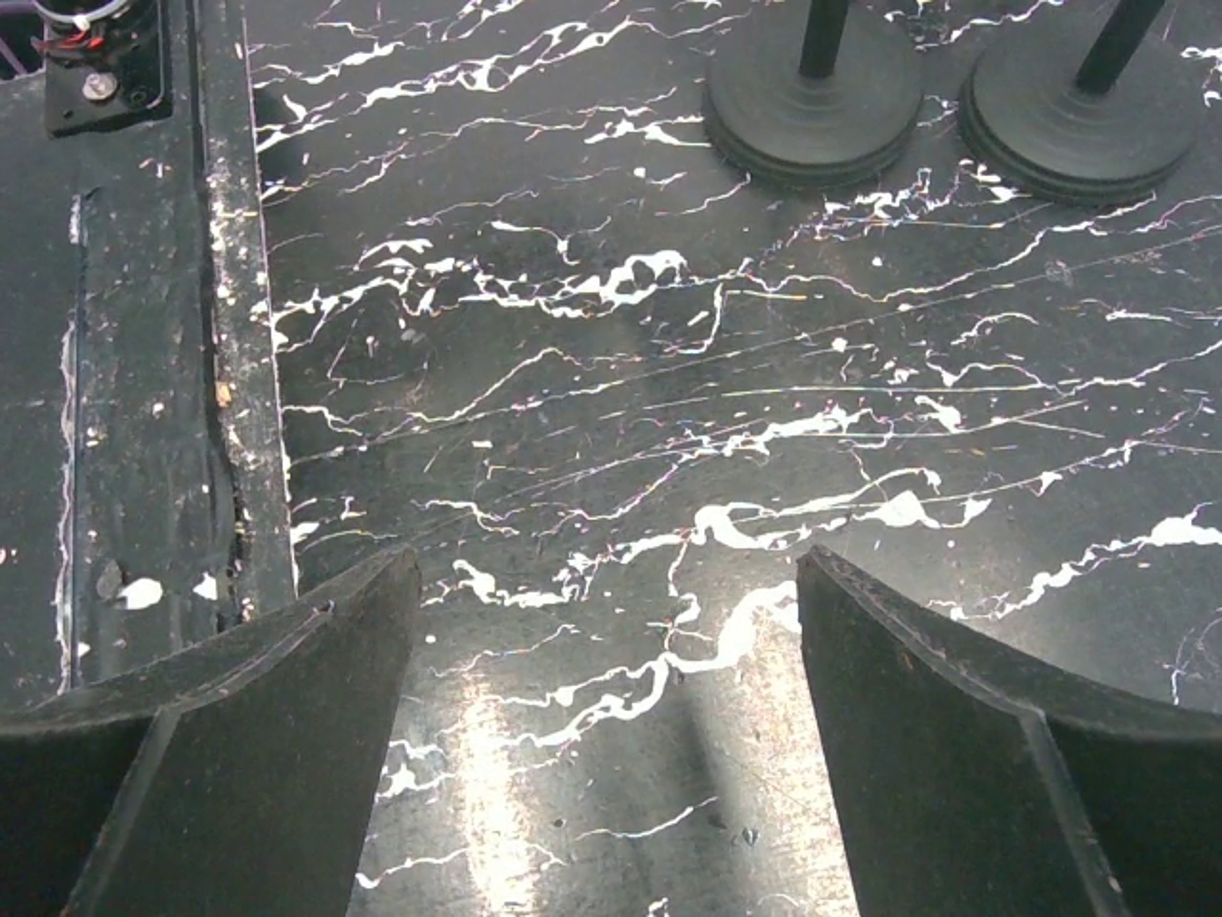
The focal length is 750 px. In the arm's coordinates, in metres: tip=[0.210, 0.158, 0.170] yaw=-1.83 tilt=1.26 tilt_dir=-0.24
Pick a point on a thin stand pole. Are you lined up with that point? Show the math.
Thin stand pole: pixel (1117, 42)
Where the gripper would land, going straight down: (634, 670)
Offset right in the image ≈ 0.219 m
Offset up in the image ≈ 0.261 m
Image right, in the arm's axes = (cos(yaw), sin(yaw)) = (cos(-1.83), sin(-1.83)) = (-0.256, -0.967)
Image up, in the arm's axes = (-sin(yaw), cos(yaw)) = (0.967, -0.256)
Move = offset right * image right + offset up * image up = 0.219 * (-0.256, -0.967) + 0.261 * (0.967, -0.256) = (0.196, -0.279) m
Goal = tip + move = (0.210, 0.158) + (0.196, -0.279) = (0.406, -0.121) m
Distance to move = sqrt(0.196^2 + (-0.279)^2) = 0.341 m
Lined up (within 0.02 m)? 0.341 >= 0.02, so no
